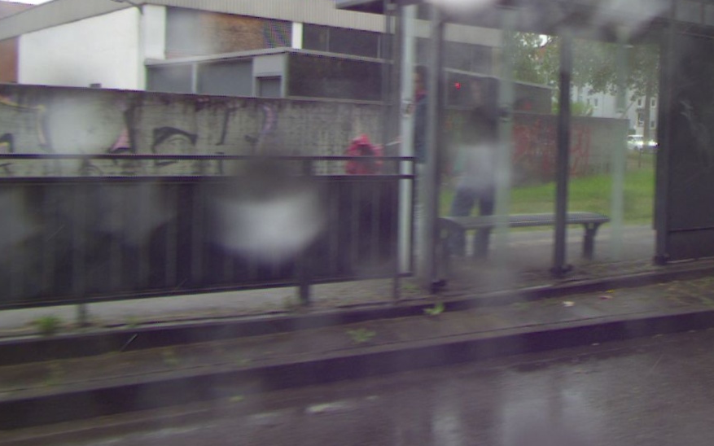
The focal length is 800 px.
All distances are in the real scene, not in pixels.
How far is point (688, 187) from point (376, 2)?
11.6ft

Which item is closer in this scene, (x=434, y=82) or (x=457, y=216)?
(x=434, y=82)

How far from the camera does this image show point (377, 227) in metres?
5.92

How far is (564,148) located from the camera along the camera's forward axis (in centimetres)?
662

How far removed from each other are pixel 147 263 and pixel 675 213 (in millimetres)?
5040

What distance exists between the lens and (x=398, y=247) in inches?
249

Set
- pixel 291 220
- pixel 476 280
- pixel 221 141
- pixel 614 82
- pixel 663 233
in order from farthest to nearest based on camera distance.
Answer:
pixel 221 141 → pixel 663 233 → pixel 614 82 → pixel 476 280 → pixel 291 220

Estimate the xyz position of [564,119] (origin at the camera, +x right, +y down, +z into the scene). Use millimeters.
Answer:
(1773, -848, 6664)

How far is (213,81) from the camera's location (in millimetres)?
17611

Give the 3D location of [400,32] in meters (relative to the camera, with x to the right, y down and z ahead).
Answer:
(0.34, -1.45, 6.26)

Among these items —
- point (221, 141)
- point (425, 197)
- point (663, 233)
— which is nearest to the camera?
point (425, 197)

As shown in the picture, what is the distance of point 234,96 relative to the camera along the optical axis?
48.6 ft

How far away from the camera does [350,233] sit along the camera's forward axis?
5.85 meters

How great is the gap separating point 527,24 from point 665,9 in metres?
1.62

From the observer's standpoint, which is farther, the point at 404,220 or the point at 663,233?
the point at 663,233

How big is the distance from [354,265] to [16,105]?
30.4ft

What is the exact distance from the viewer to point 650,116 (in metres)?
7.40

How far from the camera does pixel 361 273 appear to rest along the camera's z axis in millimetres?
5831

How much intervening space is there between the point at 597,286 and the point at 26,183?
32.2 feet

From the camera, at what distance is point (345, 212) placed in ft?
19.1

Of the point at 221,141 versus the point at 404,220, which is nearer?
the point at 404,220

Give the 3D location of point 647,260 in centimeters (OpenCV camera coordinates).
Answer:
(279, 35, 753)

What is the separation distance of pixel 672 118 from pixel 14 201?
33.2ft
